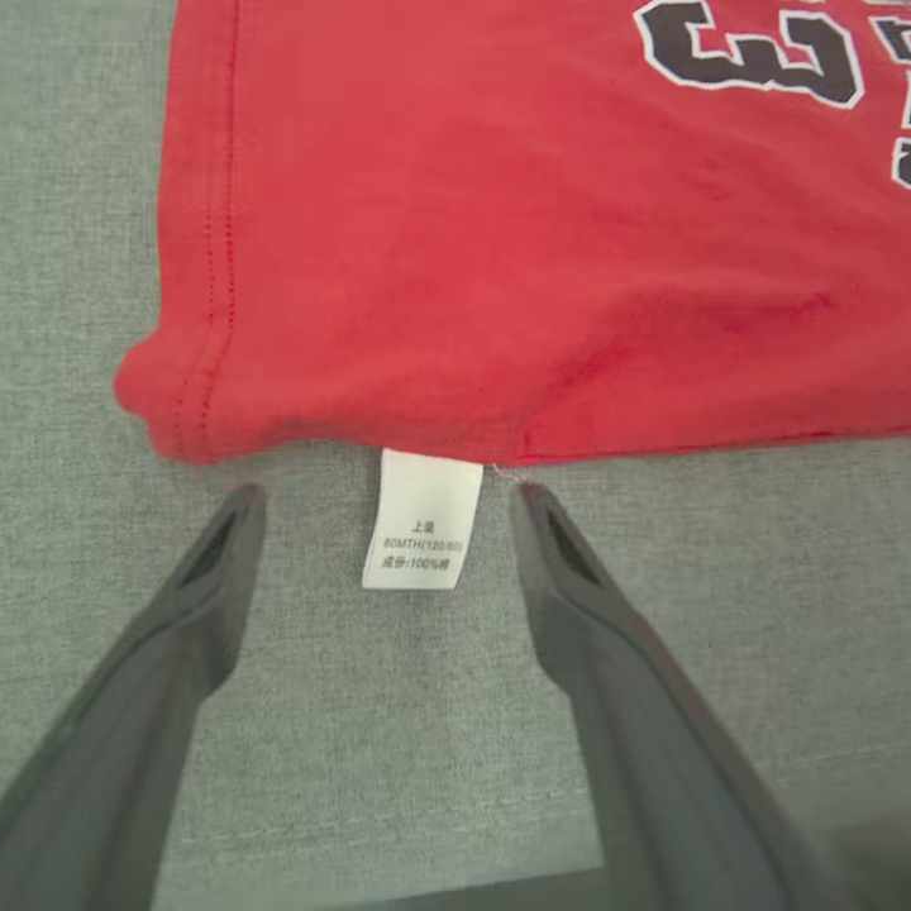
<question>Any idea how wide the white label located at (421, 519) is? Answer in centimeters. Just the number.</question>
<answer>2.4</answer>
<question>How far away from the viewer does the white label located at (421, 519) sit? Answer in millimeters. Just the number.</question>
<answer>149</answer>
